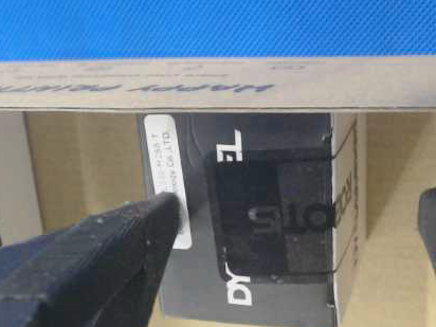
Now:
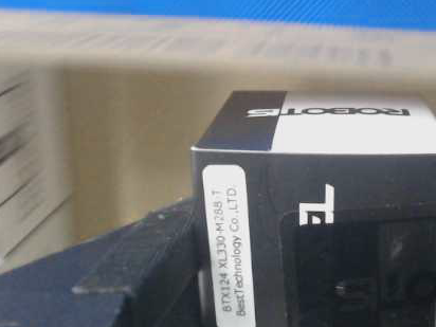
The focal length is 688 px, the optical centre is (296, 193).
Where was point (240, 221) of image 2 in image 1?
moved
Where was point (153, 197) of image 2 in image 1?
hidden
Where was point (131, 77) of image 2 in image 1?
[89, 117]
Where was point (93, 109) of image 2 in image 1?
[60, 148]
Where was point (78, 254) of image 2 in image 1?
on the gripper
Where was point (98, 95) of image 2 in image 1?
[63, 135]
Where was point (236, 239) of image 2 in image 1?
moved
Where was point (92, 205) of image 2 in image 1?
hidden
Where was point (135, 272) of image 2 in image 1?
on the gripper
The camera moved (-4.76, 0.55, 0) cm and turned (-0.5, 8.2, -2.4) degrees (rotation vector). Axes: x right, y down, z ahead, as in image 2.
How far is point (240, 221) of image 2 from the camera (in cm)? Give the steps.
Same point in image 1: it moved, so can't triangulate
Depth ≈ 12.3 cm
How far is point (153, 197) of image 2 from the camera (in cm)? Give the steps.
Same point in image 1: hidden, so can't triangulate
Depth ≈ 23.1 cm
